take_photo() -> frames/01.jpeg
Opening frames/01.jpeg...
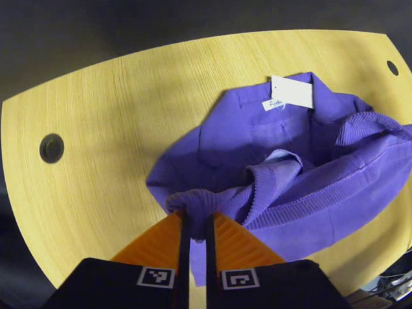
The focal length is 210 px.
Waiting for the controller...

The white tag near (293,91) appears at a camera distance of 13.3 inches.
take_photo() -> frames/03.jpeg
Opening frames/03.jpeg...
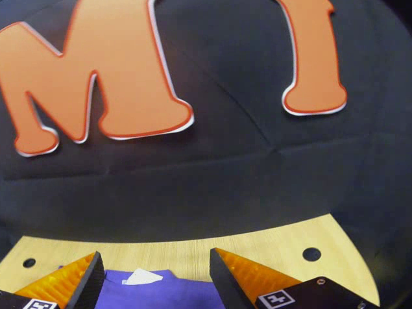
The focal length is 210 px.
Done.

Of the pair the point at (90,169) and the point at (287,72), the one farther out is the point at (90,169).
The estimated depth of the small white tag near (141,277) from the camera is 15.7 inches.
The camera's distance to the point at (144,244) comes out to 21.0 inches.
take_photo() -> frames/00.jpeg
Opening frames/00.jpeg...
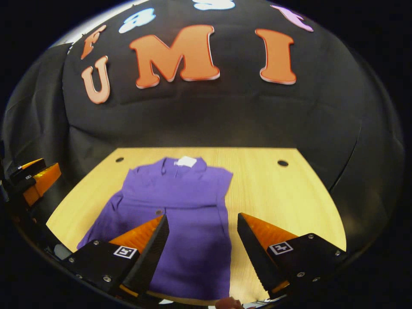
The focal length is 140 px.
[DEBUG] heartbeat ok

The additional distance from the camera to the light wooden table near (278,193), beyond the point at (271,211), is 2.8 inches.
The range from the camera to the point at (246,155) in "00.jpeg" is 25.4 inches.
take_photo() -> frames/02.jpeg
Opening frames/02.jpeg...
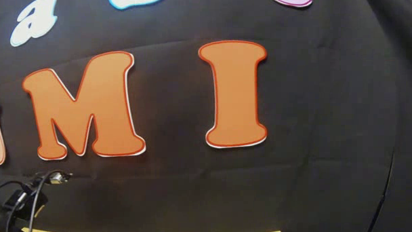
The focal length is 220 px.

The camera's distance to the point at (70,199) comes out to 21.9 inches.
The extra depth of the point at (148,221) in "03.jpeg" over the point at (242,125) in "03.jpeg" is 4.7 inches.
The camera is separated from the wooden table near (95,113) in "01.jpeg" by 12.8 inches.
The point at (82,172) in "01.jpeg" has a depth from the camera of 12.3 inches.
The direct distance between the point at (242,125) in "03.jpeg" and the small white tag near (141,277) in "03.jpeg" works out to 17.2 inches.
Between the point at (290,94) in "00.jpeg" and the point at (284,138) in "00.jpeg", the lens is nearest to the point at (290,94) in "00.jpeg".
